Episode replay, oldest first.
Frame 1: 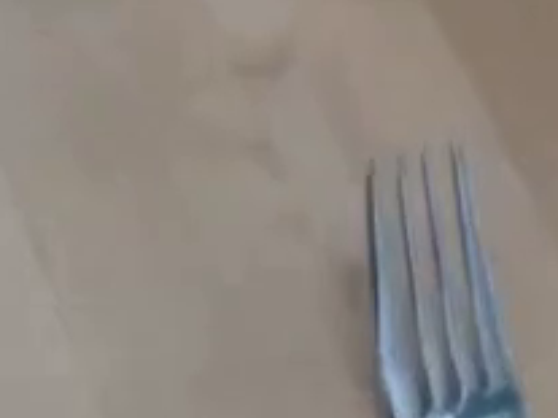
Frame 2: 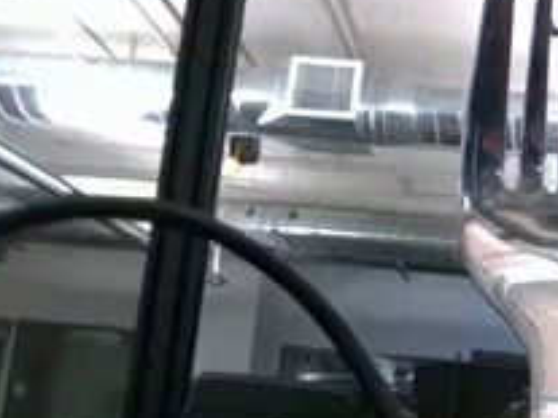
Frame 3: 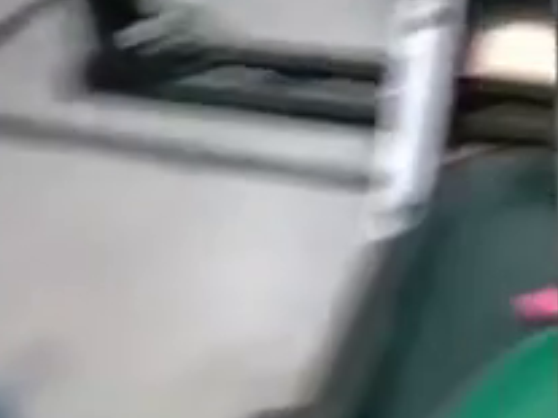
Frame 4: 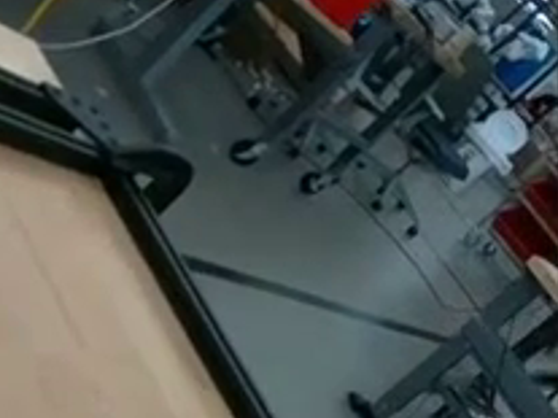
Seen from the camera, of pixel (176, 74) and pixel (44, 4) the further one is pixel (176, 74).
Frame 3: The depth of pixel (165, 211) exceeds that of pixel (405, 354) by one hundred seventy-nine centimetres.
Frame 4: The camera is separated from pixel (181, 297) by sixty-nine centimetres.
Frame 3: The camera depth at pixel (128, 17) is sixty-six centimetres.
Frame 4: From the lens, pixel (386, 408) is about two hundred seventy-seven centimetres away.
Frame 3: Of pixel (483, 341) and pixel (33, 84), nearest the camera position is pixel (483, 341).
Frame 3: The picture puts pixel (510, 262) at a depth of forty-nine centimetres.
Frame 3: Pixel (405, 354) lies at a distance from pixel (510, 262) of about nine centimetres.
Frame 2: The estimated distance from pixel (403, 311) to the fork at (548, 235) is four hundred ninety-five centimetres.
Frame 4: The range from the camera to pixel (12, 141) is sixty-eight centimetres.
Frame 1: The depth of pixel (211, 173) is seventeen centimetres.
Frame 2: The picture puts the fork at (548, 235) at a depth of twelve centimetres.
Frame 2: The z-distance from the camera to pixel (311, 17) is three hundred eighty-one centimetres.
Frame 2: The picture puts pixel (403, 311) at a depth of four hundred ninety-eight centimetres.
